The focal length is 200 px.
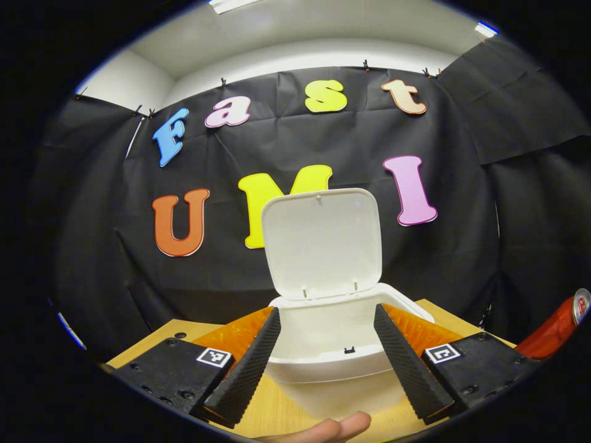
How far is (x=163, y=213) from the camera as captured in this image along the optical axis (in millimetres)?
648

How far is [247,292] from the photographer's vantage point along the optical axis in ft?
1.944

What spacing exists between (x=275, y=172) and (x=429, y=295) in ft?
2.537

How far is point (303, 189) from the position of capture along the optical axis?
649mm

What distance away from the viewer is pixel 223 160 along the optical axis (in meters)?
0.678

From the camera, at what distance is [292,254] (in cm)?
28.2

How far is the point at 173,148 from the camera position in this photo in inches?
26.98

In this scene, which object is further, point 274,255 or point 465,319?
point 465,319

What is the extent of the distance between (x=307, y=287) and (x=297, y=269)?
35 millimetres

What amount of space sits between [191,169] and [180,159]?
9.2 centimetres

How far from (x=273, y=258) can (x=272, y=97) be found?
0.810 m

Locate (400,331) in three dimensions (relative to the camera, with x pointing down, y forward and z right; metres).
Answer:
(0.076, 0.088, 0.060)

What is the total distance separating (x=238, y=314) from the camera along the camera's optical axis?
0.590 metres

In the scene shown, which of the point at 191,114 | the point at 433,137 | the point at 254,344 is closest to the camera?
the point at 254,344

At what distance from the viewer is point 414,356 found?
0.059m

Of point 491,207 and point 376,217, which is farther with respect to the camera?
point 491,207

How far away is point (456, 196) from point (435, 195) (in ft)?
0.301

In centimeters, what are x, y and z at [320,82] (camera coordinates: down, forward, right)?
(-75.2, 70.8, 8.0)

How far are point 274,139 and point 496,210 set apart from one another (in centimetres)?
90.8

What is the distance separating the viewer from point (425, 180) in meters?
0.584

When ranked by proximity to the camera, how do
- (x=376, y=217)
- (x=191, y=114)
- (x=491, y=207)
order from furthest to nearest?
(x=191, y=114) → (x=491, y=207) → (x=376, y=217)

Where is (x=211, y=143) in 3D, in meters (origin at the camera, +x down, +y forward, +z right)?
(-0.355, 0.690, -0.352)
